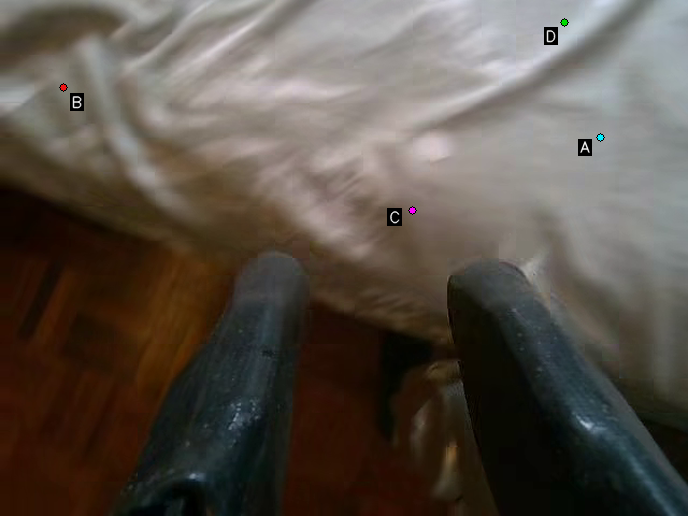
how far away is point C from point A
Somewhere around 12.4 centimetres.

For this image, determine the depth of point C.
Roughly 26.9 centimetres.

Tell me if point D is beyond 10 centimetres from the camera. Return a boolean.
true

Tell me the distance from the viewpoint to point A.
Approximately 26.3 centimetres.

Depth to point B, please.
About 27.7 centimetres.

